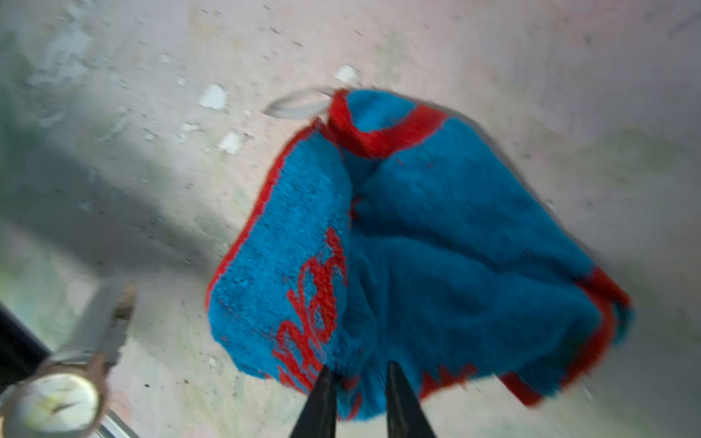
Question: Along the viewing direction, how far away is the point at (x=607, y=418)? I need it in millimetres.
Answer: 134

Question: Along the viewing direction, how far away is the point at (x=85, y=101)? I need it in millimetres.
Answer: 221

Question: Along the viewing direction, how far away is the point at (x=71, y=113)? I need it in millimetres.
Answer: 224

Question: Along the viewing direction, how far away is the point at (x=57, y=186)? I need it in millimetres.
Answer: 225

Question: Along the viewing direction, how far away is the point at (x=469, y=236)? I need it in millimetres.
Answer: 145

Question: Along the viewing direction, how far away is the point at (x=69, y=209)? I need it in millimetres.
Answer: 222

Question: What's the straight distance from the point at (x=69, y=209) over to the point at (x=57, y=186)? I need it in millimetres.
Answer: 23

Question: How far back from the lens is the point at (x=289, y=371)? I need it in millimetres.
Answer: 105

